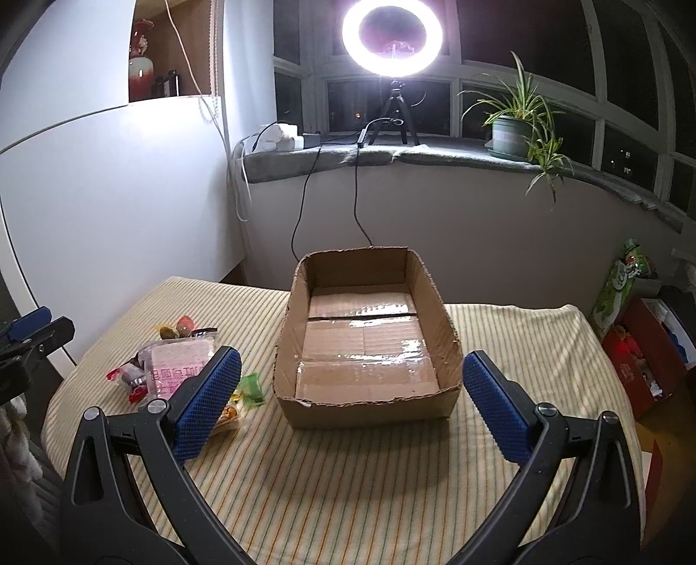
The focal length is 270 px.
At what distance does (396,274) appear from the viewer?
0.432 meters

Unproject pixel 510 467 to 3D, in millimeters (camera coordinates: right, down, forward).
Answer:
(162, 194, 180)

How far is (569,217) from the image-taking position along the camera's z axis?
0.514m

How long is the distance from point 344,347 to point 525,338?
0.261 meters

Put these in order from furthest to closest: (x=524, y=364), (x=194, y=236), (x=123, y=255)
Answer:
(x=194, y=236), (x=123, y=255), (x=524, y=364)

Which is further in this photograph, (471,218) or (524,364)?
(471,218)

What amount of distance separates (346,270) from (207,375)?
35.5cm

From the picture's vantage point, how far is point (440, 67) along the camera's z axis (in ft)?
3.021

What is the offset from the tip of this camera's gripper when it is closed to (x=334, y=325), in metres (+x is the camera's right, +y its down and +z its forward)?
(-0.022, 0.034, 0.243)

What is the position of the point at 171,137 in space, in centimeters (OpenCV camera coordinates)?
(-40.0, -30.7, 44.6)

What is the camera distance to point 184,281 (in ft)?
1.602

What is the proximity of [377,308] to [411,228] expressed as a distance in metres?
0.319

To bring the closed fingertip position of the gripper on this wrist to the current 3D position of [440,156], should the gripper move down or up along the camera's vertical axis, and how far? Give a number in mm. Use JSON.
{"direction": "up", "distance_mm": 302}

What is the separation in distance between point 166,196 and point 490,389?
0.639m

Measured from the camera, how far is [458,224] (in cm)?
61.2

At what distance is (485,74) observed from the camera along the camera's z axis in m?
0.871

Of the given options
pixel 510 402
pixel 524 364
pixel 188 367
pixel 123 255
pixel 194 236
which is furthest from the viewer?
pixel 194 236

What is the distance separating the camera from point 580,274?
1.898ft

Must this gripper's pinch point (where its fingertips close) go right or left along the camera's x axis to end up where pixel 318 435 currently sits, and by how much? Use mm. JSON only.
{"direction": "left", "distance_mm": 33}

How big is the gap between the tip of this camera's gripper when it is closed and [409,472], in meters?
0.178

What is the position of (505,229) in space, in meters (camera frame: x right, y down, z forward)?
(0.390, -0.113, 0.585)

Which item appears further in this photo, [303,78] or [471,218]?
[303,78]

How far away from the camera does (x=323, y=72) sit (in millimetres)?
1047

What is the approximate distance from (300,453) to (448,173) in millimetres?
594

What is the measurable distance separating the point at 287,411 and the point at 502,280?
26.00 inches

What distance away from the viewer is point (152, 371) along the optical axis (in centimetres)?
21.2

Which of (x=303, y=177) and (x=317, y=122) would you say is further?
(x=317, y=122)
